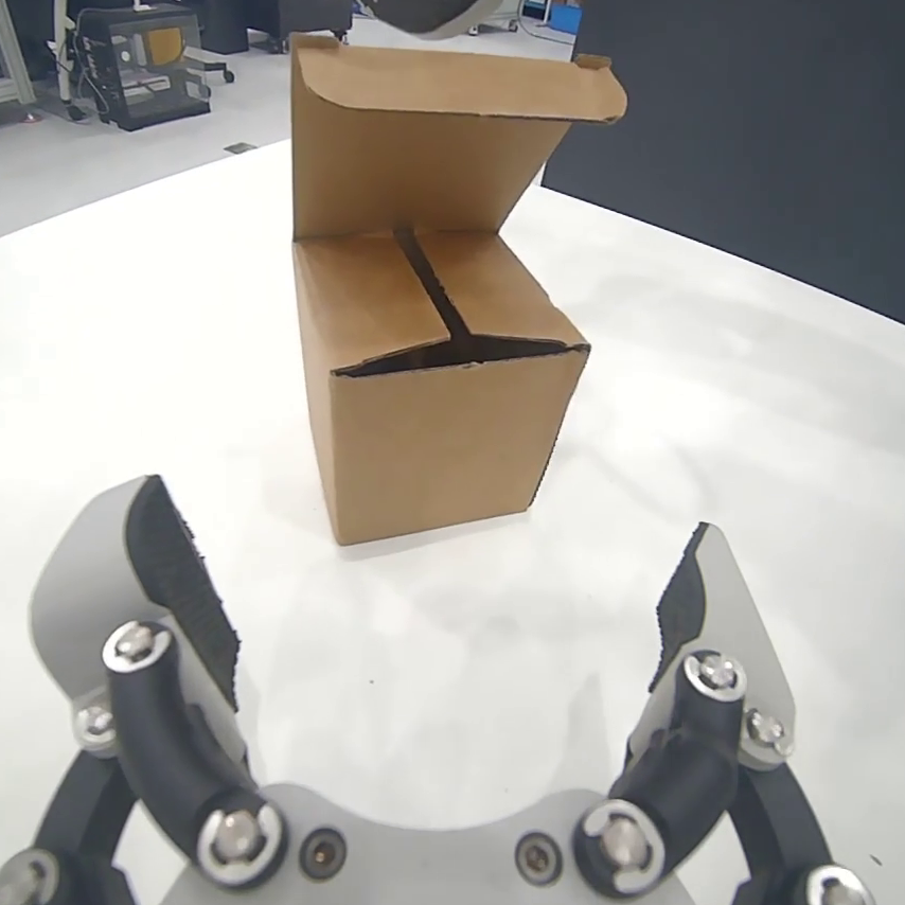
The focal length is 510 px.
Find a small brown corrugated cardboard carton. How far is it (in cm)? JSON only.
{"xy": [443, 369], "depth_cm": 14.5}
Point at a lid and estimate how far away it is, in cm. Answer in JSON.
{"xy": [429, 140], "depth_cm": 13.8}
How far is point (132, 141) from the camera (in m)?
2.241
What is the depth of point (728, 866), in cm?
14.0
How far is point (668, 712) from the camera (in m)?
0.078
